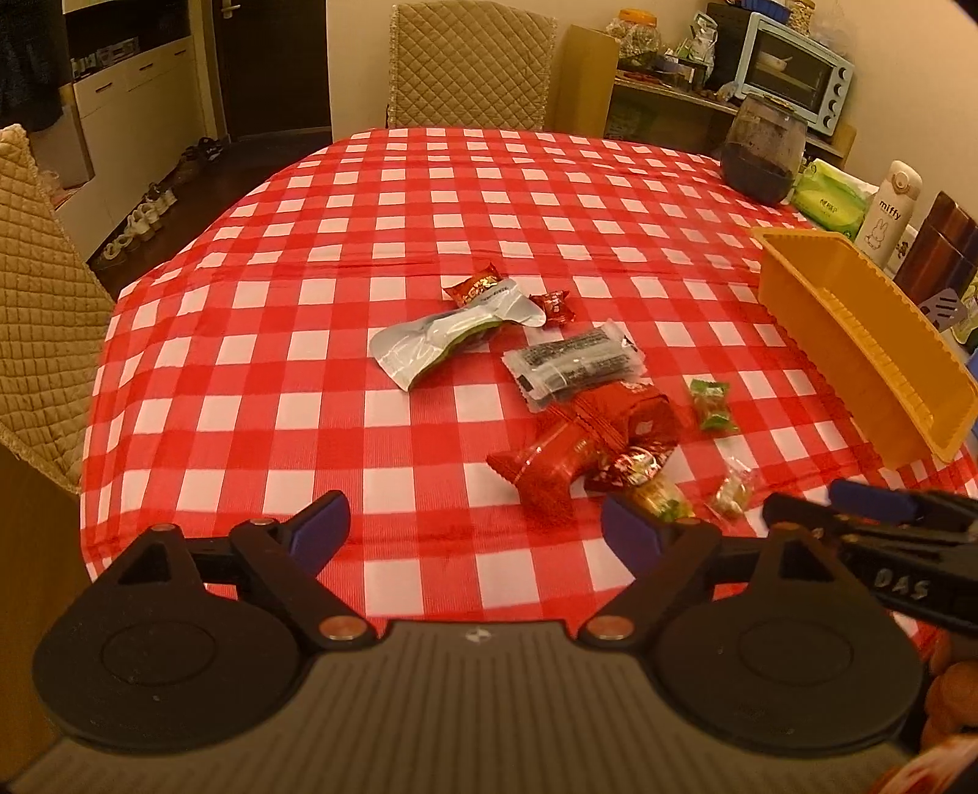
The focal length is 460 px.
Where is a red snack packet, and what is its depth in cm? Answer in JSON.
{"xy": [463, 293], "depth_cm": 32.8}
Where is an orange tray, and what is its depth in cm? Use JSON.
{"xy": [810, 302], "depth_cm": 30.0}
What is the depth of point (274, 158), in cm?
227.6
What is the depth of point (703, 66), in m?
0.938
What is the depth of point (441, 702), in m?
0.046
